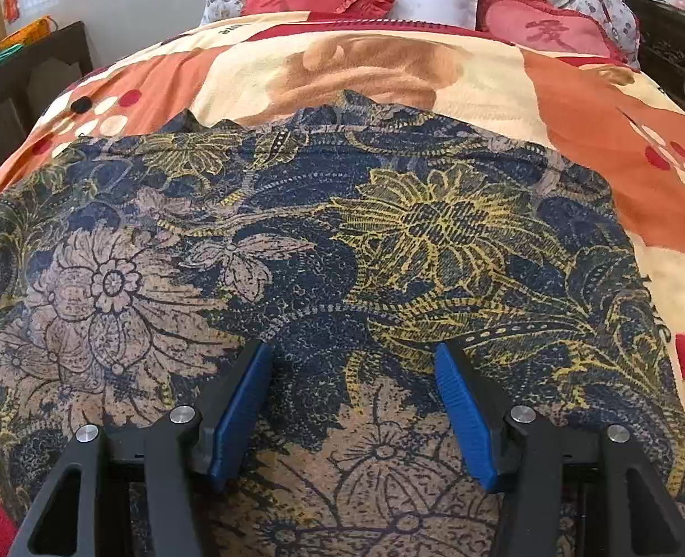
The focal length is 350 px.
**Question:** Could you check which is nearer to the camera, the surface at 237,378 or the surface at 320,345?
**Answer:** the surface at 237,378

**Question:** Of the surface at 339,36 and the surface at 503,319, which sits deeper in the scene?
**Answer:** the surface at 339,36

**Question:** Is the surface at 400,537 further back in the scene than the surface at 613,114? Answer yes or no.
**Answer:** no

